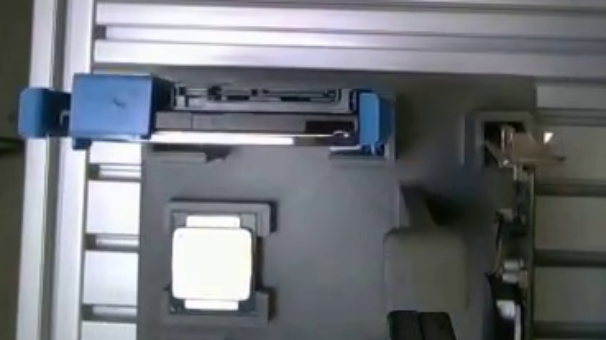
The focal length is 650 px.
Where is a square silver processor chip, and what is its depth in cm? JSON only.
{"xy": [211, 255], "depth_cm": 34.0}
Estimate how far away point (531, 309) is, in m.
0.351
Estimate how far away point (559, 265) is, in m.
0.360
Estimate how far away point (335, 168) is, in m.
0.356
